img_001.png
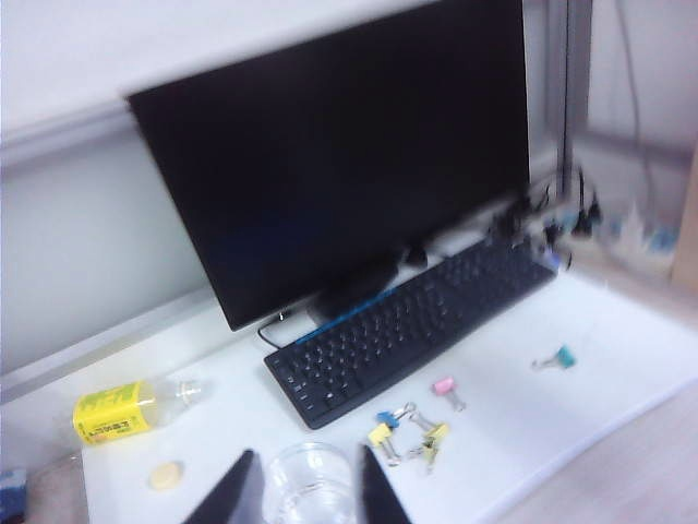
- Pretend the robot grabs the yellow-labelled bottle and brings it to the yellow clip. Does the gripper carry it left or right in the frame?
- Right.
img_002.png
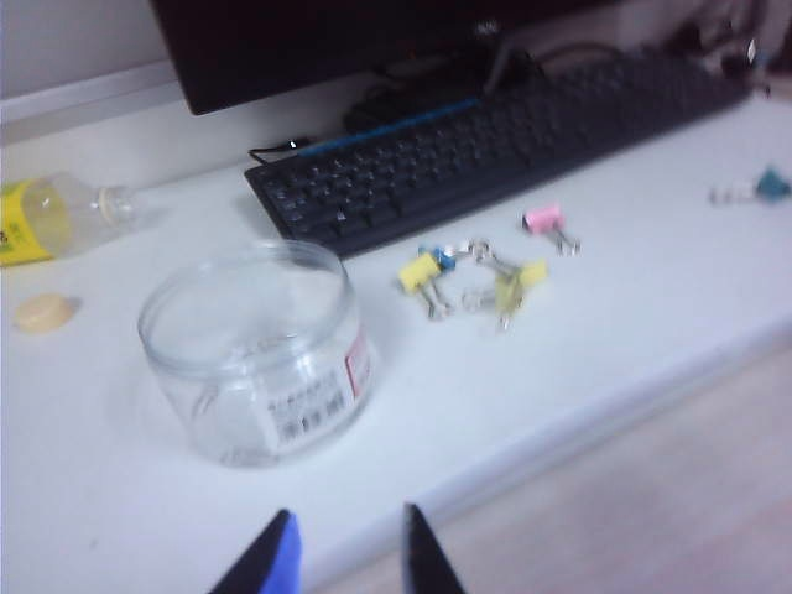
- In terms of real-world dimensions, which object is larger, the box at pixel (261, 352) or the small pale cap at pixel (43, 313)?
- The box.
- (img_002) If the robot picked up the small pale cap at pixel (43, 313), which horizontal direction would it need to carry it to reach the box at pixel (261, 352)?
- Right.
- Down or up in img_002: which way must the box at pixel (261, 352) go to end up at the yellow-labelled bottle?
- Up.
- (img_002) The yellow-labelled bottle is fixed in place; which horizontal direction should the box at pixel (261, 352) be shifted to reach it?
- Left.
